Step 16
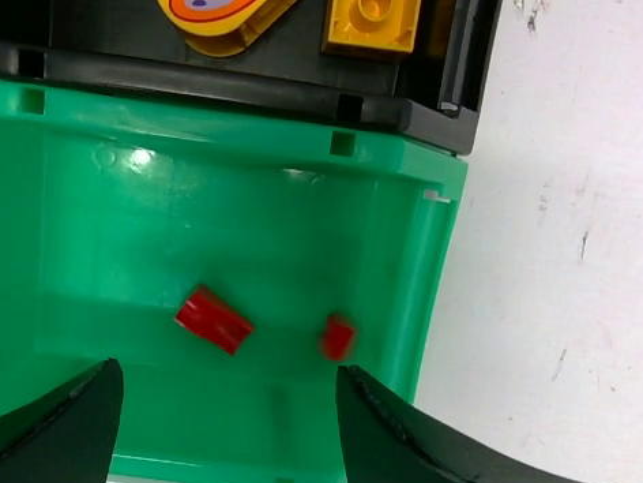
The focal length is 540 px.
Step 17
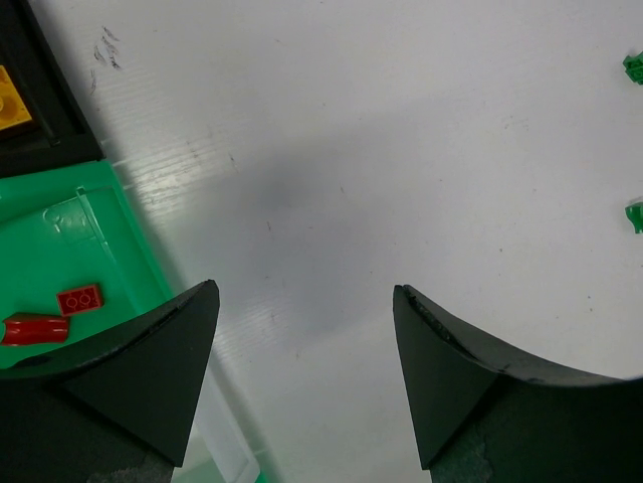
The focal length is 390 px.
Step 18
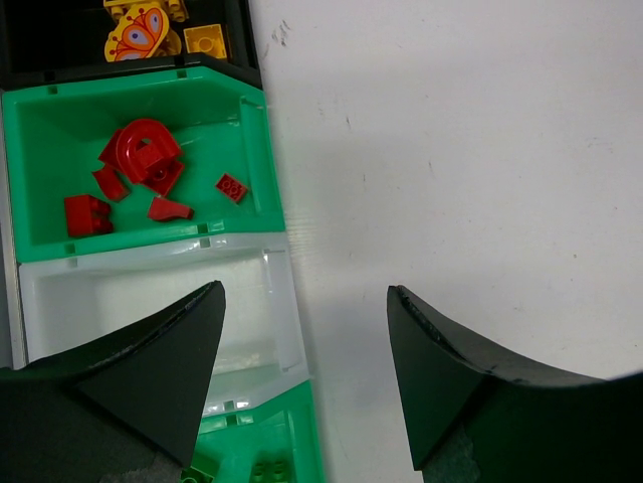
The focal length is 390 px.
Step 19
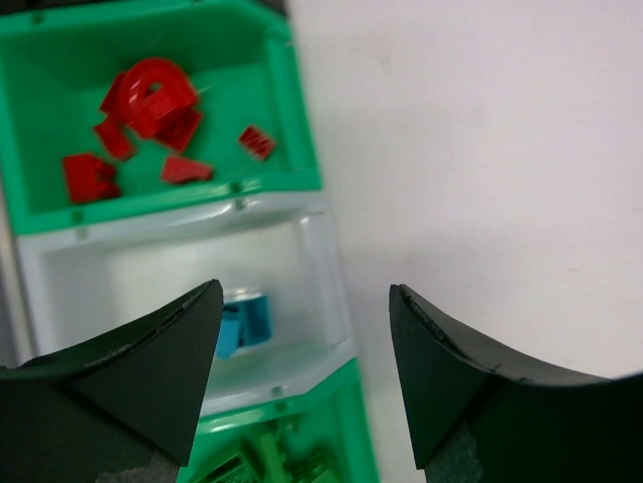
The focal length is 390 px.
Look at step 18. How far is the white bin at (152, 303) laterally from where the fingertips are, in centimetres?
13.9 cm to the left
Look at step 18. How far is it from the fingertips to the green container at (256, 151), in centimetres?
19.3 cm
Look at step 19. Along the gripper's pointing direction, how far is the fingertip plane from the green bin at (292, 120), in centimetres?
15.0 cm
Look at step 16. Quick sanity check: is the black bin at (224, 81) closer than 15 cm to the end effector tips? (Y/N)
Y
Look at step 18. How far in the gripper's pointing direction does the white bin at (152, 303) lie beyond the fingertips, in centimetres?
9.1 cm
